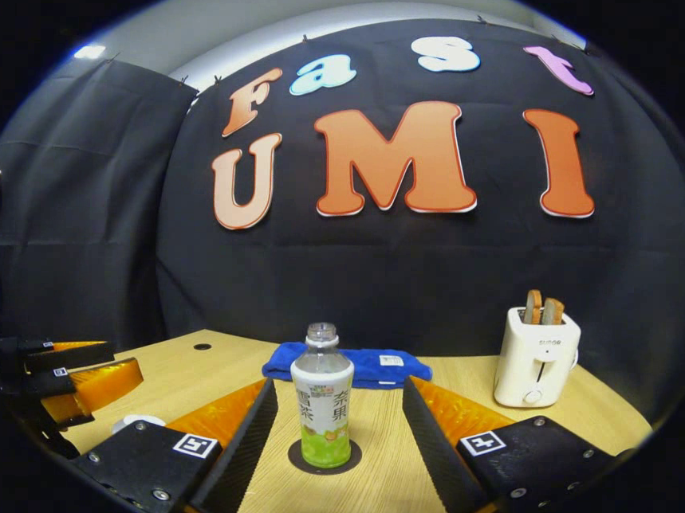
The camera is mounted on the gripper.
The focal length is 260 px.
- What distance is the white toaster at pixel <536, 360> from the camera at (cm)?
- 23.5cm
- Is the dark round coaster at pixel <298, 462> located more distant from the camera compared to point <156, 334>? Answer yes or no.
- no
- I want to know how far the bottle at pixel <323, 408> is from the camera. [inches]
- 7.0in
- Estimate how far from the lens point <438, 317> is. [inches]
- 19.2in
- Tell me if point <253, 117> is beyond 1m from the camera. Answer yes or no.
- no
